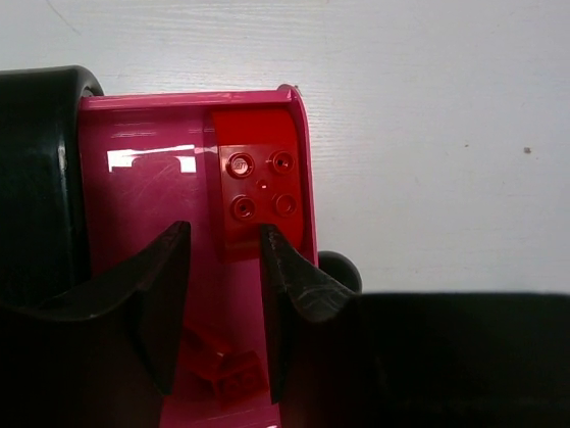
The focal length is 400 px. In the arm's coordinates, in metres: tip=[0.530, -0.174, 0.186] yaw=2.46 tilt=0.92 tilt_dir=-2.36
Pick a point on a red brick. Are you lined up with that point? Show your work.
Red brick: pixel (261, 178)
Spot straight below the gripper: (223, 231)
Gap right in the picture: about 0.014 m
Gap up in the picture: about 0.021 m
Picture right, in the arm's axes = (cos(yaw), sin(yaw)) = (cos(2.46), sin(2.46)) = (-0.777, 0.630)
Picture up, in the arm's axes = (-sin(yaw), cos(yaw)) = (-0.630, -0.777)
Move = gap right * picture right + gap up * picture up = 0.014 * (-0.777, 0.630) + 0.021 * (-0.630, -0.777) = (-0.024, -0.007) m
Target = tip + move = (0.530, -0.174) + (-0.024, -0.007) = (0.506, -0.181) m
Distance to move = sqrt((-0.024)^2 + (-0.007)^2) = 0.025 m
Lined up (within 0.02 m)? 0.025 >= 0.02, so no
